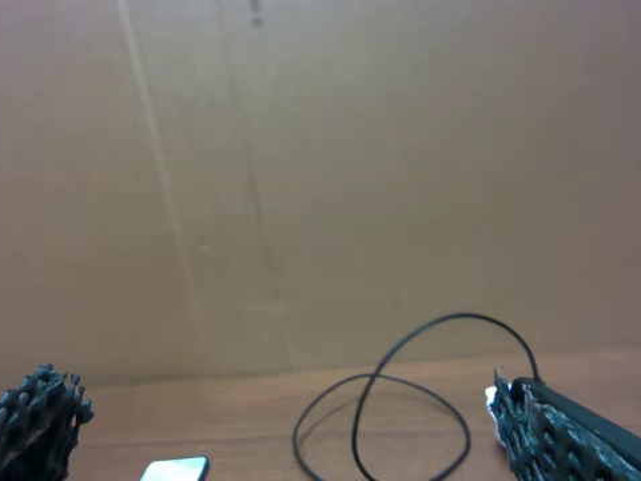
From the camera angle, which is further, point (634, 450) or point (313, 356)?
point (313, 356)

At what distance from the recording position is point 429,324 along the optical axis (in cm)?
63.4

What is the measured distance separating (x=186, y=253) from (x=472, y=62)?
0.486m

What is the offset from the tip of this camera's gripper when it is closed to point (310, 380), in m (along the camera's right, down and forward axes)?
(-0.010, 0.176, 0.560)

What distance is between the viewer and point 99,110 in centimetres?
63.7

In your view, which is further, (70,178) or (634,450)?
(70,178)

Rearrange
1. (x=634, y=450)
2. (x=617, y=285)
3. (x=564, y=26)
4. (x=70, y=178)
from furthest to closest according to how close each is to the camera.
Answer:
(x=70, y=178), (x=617, y=285), (x=564, y=26), (x=634, y=450)

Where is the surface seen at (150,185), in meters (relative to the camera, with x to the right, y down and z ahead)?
(-0.263, -0.085, 0.654)

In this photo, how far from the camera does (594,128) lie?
1.820 feet

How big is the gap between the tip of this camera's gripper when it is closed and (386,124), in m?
0.536

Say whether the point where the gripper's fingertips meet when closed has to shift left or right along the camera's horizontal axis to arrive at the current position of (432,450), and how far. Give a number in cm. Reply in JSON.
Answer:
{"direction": "right", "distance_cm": 12.4}

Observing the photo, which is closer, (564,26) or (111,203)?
(564,26)

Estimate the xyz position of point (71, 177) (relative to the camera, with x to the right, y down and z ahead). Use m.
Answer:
(-0.400, -0.102, 0.671)

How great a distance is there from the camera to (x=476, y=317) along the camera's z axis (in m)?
0.629

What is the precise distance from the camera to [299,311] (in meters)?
0.668

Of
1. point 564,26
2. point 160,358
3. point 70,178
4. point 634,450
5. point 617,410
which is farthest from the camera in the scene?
point 160,358

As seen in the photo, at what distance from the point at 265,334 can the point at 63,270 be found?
1.205ft

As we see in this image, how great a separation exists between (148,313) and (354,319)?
341mm

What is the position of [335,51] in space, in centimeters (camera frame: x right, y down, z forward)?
(2.0, -25.1, 57.4)

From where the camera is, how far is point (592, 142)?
559 mm

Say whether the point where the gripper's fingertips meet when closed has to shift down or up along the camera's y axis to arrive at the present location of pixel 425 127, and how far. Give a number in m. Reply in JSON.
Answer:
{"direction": "up", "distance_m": 0.184}

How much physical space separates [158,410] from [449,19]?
67.5 centimetres

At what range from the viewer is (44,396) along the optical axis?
3.09 inches

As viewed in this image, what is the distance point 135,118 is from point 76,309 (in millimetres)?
352

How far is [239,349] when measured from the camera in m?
0.698

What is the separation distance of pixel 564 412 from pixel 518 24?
0.581m

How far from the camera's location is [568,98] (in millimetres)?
551
